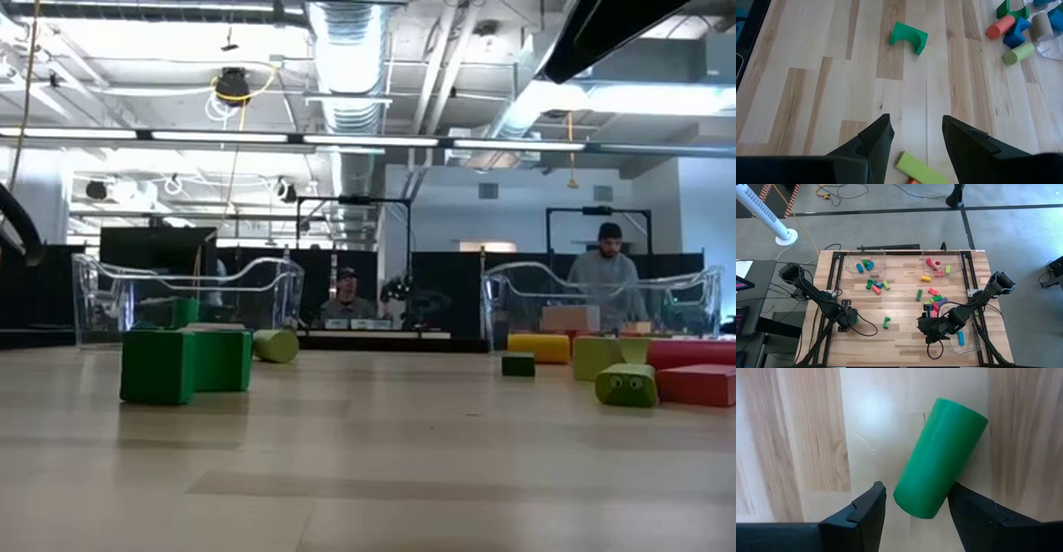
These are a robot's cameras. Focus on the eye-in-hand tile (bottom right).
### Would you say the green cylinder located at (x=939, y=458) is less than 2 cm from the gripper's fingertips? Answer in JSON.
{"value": false}

